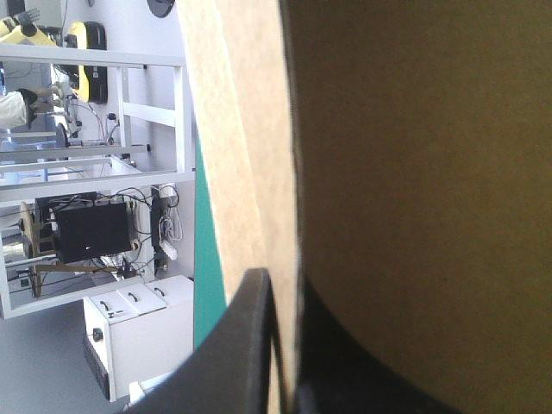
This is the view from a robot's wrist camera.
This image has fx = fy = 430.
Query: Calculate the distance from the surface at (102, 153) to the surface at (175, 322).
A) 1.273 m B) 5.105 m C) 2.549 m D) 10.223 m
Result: A
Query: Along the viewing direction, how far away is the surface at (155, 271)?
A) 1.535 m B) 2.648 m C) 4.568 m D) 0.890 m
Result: B
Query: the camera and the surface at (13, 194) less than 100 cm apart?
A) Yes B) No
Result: B
